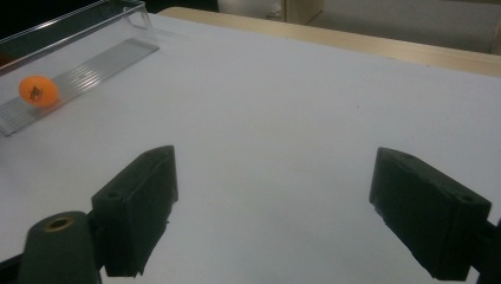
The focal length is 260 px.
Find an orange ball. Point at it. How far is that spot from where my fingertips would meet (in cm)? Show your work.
Where the fingertips would meet: at (270, 156), depth ≈ 11.2 cm
Orange ball: at (37, 85), depth ≈ 32.3 cm
Ahead = object depth - fingertip depth = 32.3 - 11.2 = 21.1 cm
Right of the fingertips ≈ -27.9 cm
Down from the fingertips ≈ -7.8 cm
Straight-line distance = √(ahead² + right² + down²) = √(21.1² + (-27.9)² + (-7.8)²) = 35.8 cm
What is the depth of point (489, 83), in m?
0.284
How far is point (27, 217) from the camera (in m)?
0.233
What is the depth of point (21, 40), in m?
0.363
